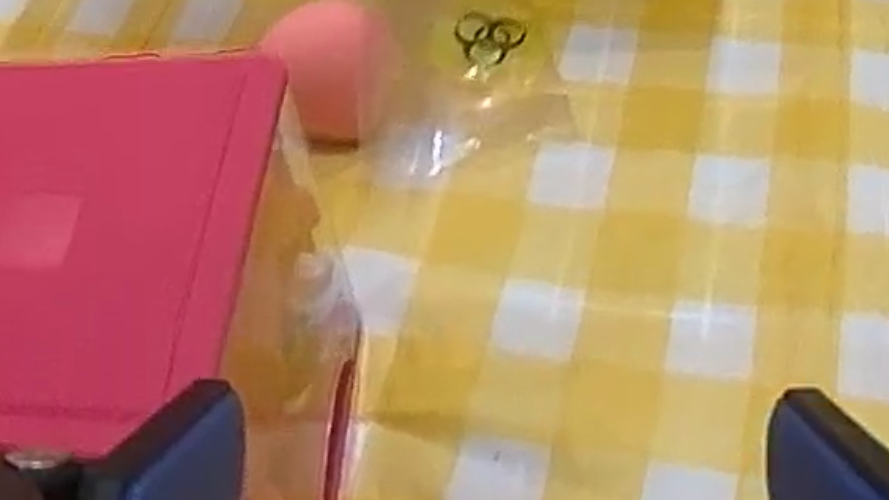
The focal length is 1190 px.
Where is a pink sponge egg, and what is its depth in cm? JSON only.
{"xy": [331, 43], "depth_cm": 41.8}
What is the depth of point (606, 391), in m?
0.362
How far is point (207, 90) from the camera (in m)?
0.298
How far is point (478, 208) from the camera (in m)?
0.414
